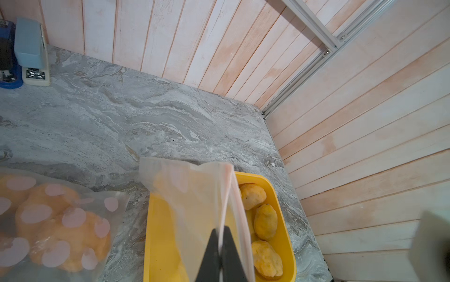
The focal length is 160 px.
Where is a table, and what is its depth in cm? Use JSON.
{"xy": [146, 110], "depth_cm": 44.7}
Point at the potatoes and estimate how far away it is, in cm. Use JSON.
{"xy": [265, 221], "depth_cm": 40.3}
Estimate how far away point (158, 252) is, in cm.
29.8
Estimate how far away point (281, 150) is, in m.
0.774
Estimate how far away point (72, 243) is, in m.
0.194
